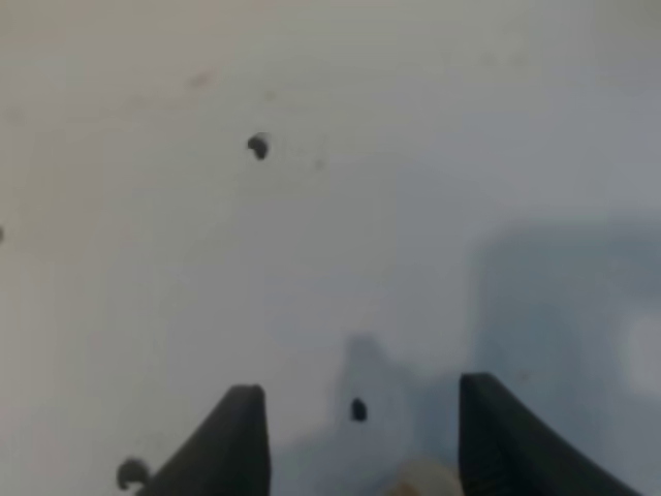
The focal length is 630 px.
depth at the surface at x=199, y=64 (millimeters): 214
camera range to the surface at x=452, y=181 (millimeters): 231
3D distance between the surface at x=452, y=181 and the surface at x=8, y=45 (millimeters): 154
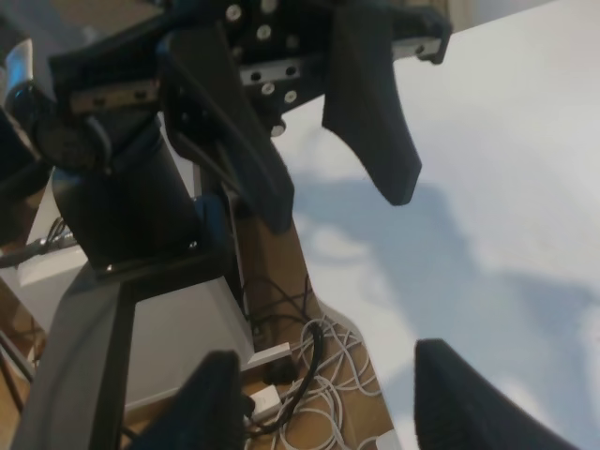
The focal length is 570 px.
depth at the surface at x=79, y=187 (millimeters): 422
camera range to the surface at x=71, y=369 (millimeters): 406
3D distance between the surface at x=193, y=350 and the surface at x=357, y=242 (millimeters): 640
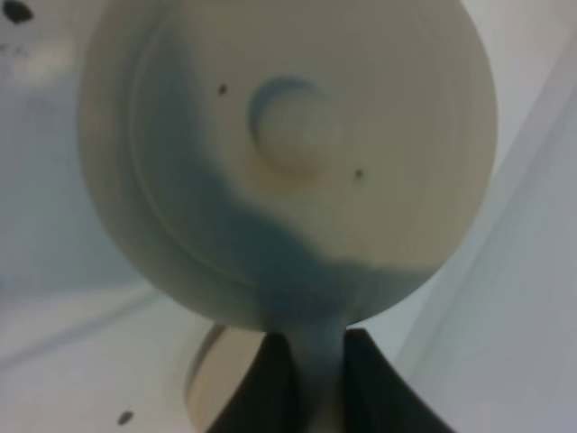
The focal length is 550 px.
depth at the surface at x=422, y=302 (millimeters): 443
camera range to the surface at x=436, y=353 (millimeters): 485
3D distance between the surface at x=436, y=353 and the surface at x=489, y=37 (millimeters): 282
